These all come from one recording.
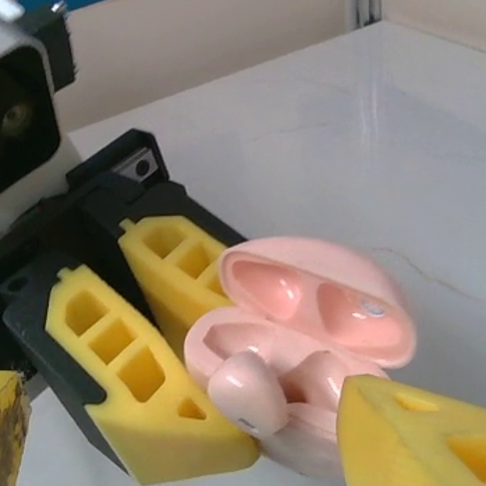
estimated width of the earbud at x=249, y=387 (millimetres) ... 16
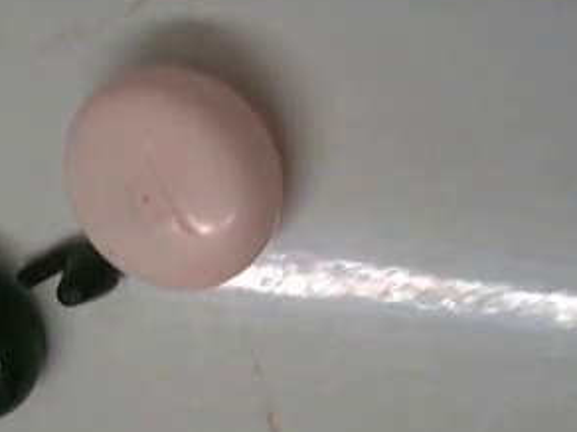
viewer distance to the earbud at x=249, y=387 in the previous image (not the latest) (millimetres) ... 100
